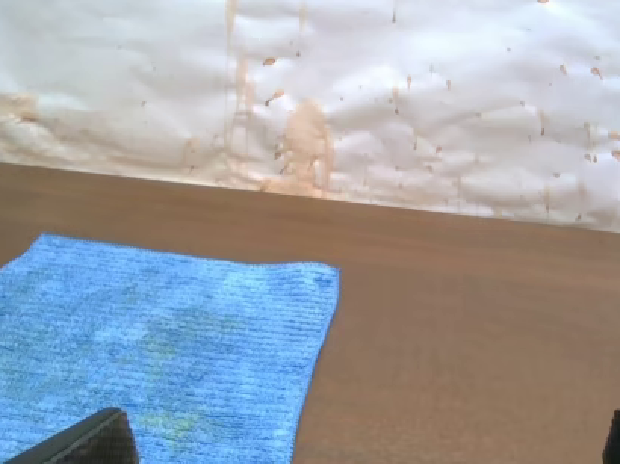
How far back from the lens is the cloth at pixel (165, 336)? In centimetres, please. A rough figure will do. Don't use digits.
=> thirty-seven centimetres
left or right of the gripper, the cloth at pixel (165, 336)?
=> left
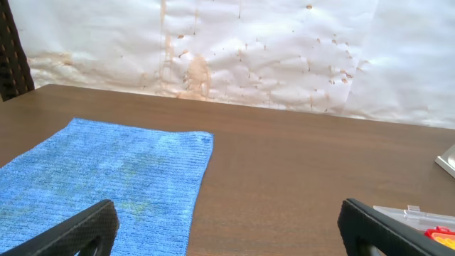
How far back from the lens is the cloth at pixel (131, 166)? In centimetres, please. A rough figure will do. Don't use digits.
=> thirty-seven centimetres
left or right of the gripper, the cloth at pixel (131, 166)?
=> left
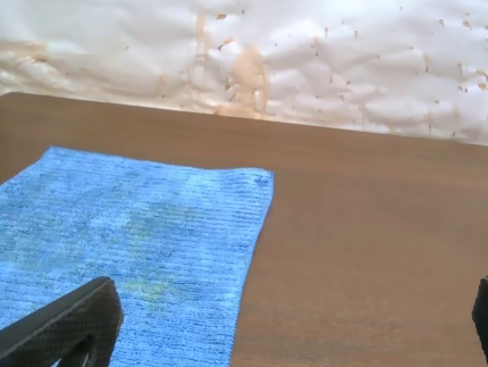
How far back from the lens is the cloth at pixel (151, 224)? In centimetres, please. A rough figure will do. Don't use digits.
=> thirty-seven centimetres
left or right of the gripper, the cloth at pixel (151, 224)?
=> left
